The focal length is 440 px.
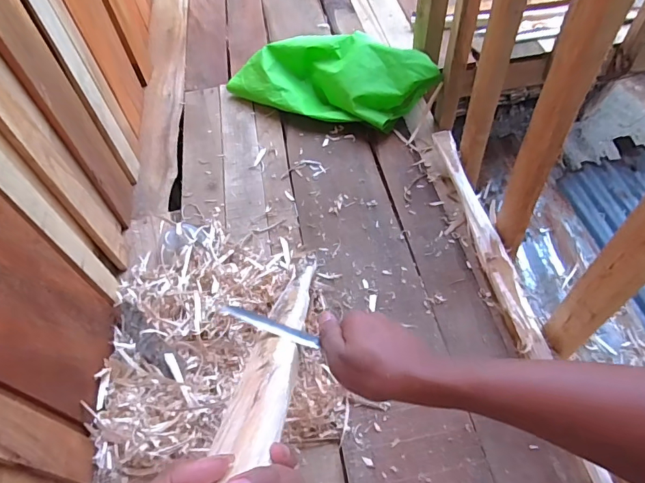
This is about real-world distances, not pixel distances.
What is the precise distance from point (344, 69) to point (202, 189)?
16.99 inches

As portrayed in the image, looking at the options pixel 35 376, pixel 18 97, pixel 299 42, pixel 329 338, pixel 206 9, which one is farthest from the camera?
pixel 206 9

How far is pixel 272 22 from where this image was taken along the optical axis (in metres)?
1.37

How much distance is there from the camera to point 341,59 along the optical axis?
103.1 cm

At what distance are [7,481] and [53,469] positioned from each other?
0.07 meters

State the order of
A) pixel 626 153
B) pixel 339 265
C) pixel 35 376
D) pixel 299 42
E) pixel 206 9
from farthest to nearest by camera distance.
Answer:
1. pixel 626 153
2. pixel 206 9
3. pixel 299 42
4. pixel 339 265
5. pixel 35 376

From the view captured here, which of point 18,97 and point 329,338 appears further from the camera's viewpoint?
point 18,97

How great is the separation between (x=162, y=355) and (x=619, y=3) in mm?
731

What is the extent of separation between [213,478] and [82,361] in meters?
0.49

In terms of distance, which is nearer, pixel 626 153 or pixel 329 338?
pixel 329 338

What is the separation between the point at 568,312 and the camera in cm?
62.6

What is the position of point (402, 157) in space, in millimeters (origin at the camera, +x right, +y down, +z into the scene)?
(176, -187, 971)

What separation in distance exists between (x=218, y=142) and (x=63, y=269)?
1.705 ft

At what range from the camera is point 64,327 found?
0.61 m

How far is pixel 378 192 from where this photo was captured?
2.982 feet

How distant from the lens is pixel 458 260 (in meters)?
0.79

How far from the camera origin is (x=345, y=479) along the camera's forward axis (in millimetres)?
597

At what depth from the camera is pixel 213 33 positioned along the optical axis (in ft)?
4.44

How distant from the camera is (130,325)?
718mm

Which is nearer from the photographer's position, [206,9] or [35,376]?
[35,376]

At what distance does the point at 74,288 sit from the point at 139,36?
873 mm

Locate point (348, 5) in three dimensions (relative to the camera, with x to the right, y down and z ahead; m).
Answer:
(0.083, -0.762, 1.414)

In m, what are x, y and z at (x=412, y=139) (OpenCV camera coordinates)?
(0.204, -0.232, 0.996)
